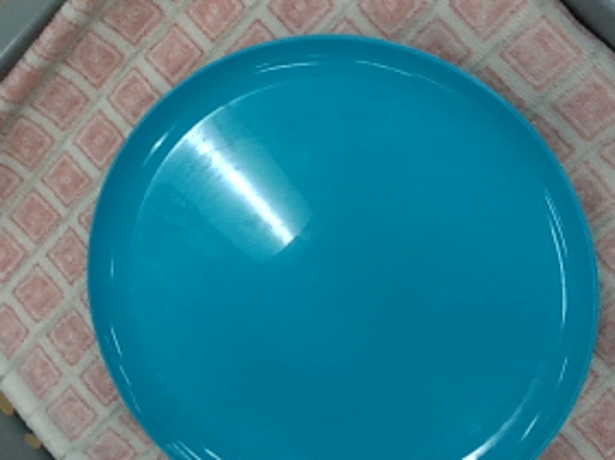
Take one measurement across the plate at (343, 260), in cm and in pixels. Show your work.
Real size ≈ 17.3 cm
Edge pixels: (90, 248), (592, 248)
Size in pixels = 592 - 90 = 502 px
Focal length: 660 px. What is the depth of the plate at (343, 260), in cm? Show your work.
Distance = focal length × real size / size in pixels = 660 × 17.3 / 502 = 22.7 cm
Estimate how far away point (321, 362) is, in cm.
24.0
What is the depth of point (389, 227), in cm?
22.9
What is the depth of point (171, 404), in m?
0.254
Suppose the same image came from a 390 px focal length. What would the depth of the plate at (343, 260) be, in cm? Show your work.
Distance = focal length × real size / size in pixels = 390 × 17.3 / 502 = 13.4 cm
